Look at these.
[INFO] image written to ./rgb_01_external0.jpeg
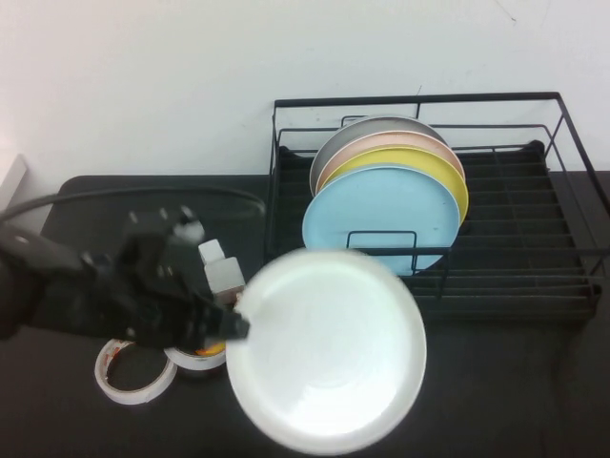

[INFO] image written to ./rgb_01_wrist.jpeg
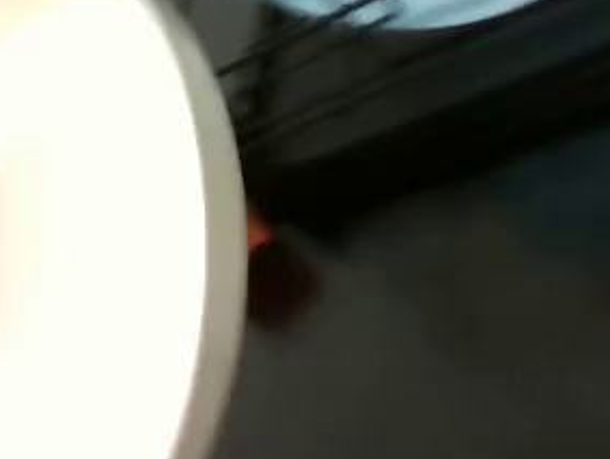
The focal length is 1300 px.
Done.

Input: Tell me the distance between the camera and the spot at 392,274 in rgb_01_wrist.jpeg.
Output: Around 49.5 cm
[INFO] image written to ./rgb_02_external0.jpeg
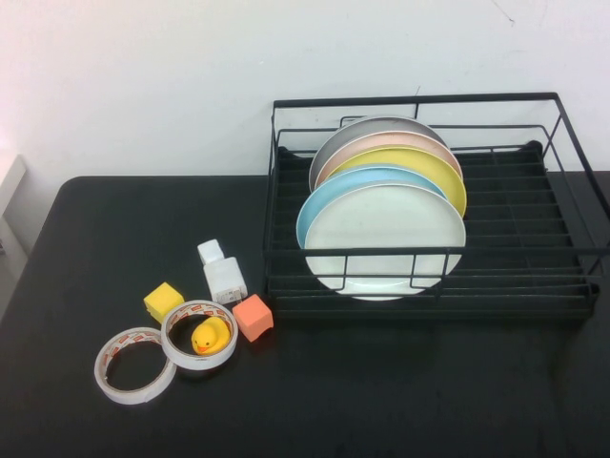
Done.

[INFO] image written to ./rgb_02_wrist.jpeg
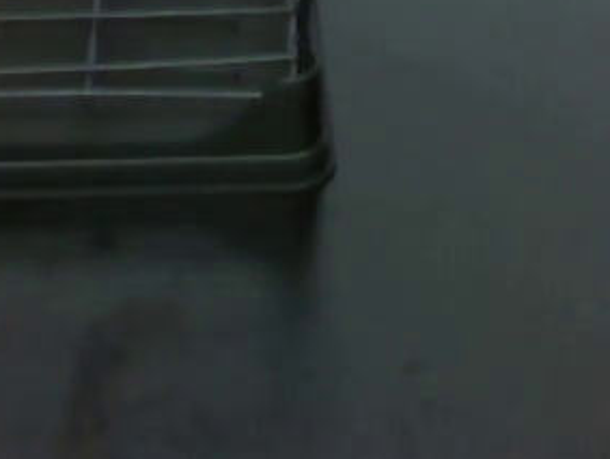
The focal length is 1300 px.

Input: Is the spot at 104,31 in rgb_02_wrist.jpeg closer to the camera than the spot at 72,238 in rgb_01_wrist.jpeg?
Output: Nope
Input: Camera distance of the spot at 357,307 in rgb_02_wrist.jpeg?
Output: Around 40.6 cm
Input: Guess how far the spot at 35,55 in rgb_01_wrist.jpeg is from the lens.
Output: Around 42.0 cm
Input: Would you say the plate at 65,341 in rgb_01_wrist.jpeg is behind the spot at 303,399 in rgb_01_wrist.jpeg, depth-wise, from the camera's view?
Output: Nope
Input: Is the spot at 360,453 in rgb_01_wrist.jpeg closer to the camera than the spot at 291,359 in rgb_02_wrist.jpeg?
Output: Nope
